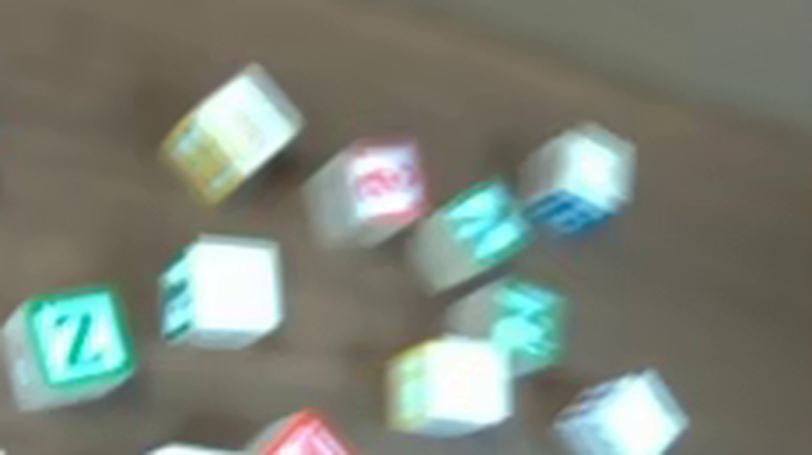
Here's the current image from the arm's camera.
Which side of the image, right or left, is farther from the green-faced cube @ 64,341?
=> Right.
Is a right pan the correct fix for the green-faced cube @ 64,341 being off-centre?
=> No.
